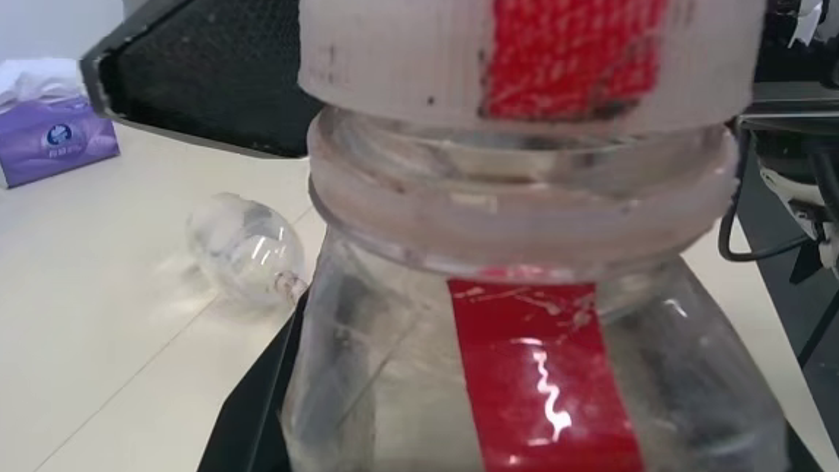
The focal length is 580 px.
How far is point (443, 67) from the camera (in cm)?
6.1
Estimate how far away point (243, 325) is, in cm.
38.0
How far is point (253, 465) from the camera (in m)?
0.061
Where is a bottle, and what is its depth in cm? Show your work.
Position in the image: (243, 244)
Edges: (221, 288), (277, 213)
Apparent size = √((277 − 221)² + (288 − 213)²) = 94 px
Actual size ≈ 6.2 cm
Depth = focal length × actual size / apparent size = 580 × 6.2 / 94 = 38.3 cm
